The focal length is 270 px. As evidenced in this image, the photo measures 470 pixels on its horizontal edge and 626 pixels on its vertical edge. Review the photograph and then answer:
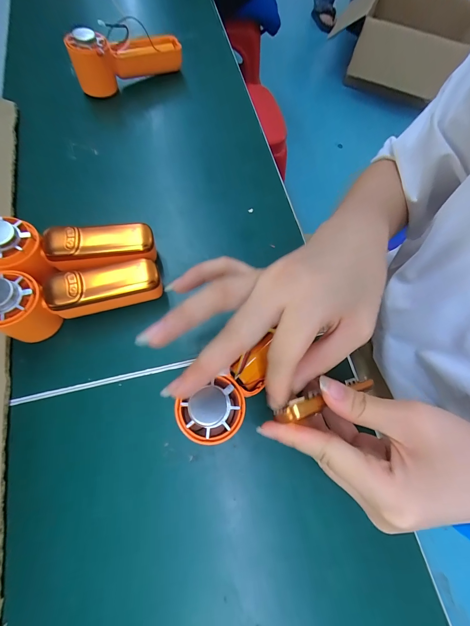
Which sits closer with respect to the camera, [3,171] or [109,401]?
[109,401]

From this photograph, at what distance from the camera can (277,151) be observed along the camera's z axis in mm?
778

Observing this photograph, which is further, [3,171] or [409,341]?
[3,171]

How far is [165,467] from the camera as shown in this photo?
0.646 feet

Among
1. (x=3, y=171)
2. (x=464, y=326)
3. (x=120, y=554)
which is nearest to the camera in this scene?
(x=120, y=554)

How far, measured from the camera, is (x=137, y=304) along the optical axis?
23.1 cm

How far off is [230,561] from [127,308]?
0.650 feet

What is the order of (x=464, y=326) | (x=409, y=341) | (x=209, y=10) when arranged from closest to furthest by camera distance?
(x=464, y=326) → (x=409, y=341) → (x=209, y=10)

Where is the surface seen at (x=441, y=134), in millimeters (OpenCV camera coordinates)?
(162, -140, 209)

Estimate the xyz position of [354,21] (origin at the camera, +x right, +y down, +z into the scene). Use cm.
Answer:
(59.3, -145.0, 132.8)

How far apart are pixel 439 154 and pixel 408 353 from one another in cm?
17.2

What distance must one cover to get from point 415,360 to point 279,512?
0.597 feet

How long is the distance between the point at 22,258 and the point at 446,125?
1.112 ft

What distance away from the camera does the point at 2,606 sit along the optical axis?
0.166 metres

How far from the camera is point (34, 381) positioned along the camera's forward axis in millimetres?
214

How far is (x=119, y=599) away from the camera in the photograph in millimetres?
168

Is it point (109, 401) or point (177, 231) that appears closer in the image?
point (109, 401)

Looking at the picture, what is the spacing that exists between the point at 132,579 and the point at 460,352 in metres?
0.285

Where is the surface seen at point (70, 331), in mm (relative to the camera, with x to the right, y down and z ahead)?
(-137, 16, 223)

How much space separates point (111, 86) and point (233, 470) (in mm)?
446

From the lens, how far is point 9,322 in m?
0.185

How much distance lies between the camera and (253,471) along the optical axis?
195mm

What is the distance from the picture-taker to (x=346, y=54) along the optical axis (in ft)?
4.592
